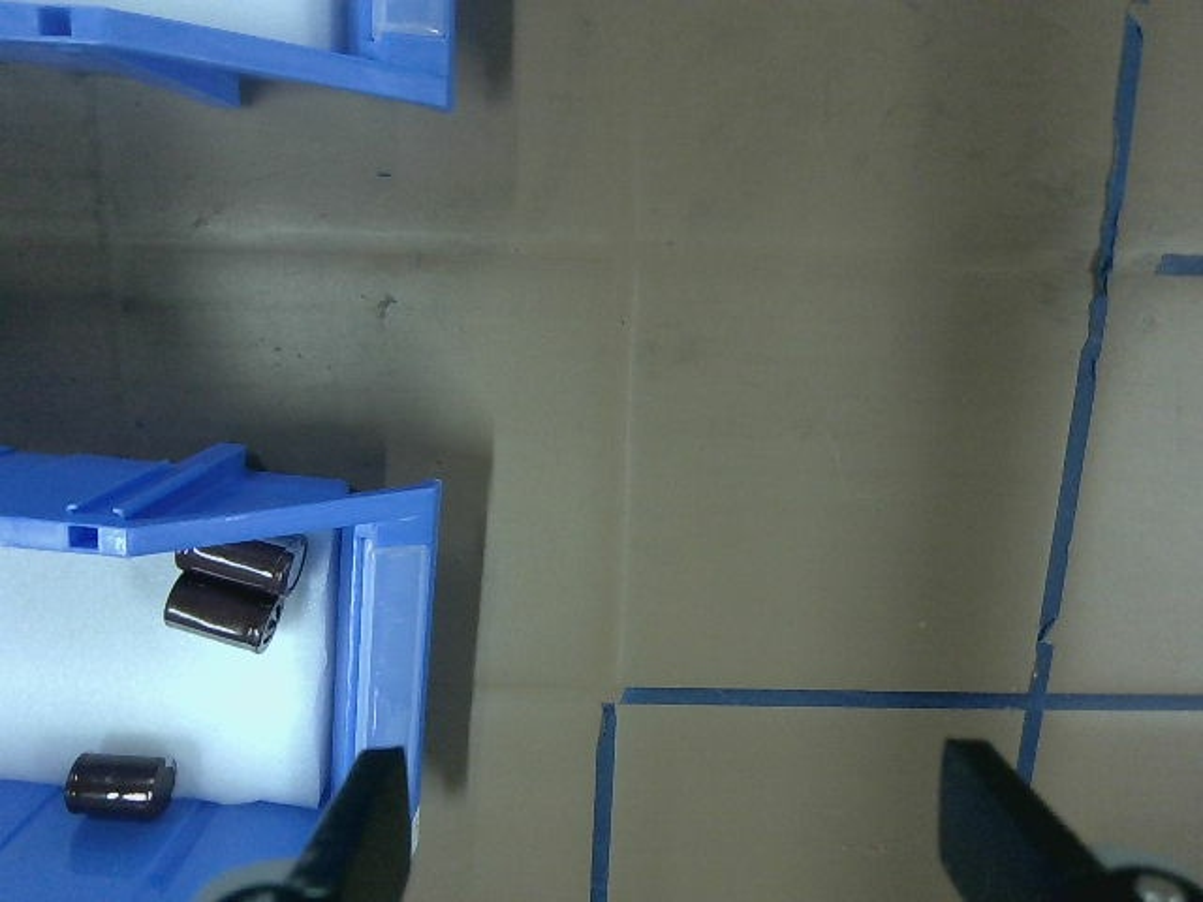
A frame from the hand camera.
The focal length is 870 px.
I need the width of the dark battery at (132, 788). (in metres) about 0.029 m
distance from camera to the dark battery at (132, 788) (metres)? about 0.433 m
